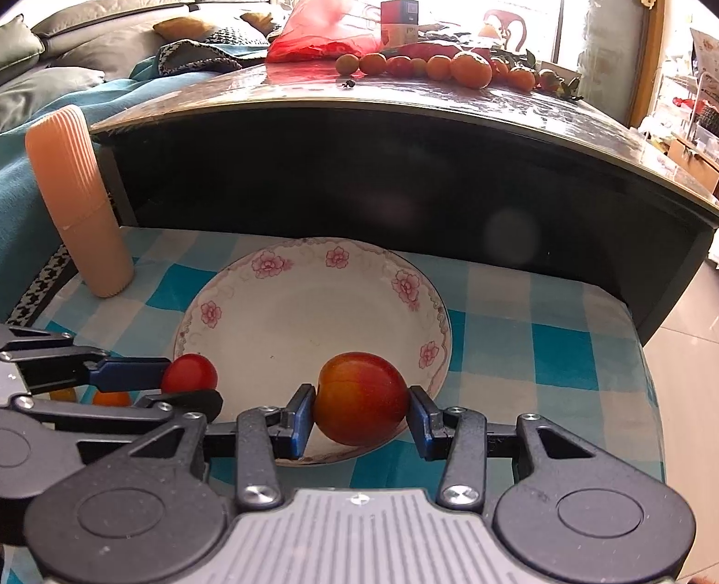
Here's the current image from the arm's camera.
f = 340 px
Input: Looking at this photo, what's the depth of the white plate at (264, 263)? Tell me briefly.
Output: Estimated at 262 millimeters.
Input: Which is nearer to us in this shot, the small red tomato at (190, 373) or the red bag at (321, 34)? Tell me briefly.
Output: The small red tomato, it seems.
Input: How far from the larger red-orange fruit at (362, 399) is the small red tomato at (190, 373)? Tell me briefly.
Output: ~95 millimeters
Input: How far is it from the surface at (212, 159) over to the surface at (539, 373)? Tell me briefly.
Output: Somewhere around 311 millimeters.
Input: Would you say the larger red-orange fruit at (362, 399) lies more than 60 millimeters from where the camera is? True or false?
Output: True.
